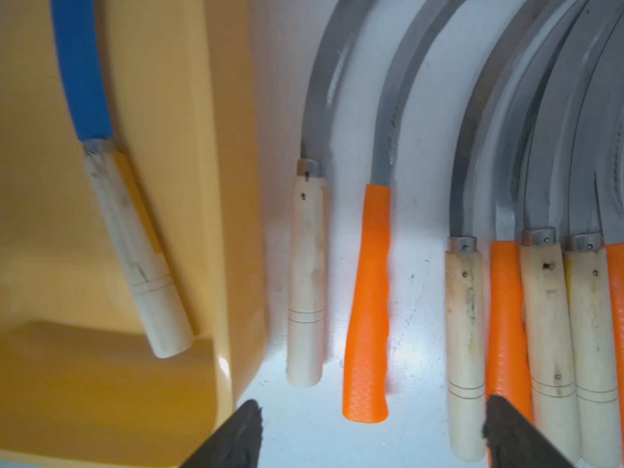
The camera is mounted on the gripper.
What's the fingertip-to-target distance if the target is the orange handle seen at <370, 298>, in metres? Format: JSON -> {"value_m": 0.080}
